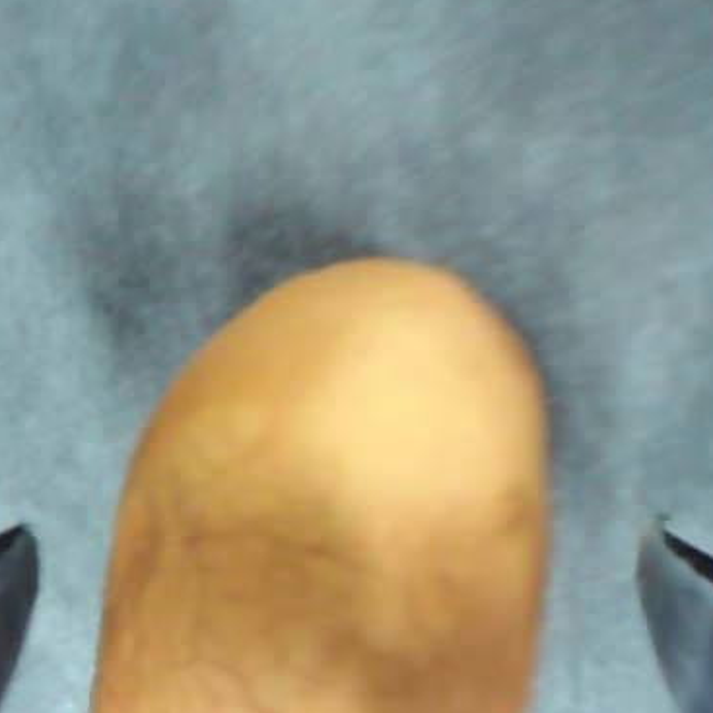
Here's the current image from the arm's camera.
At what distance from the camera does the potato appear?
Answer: 9.5 cm
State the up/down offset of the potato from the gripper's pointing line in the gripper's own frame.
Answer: 2.2 cm up
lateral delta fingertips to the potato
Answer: 0.4 cm left
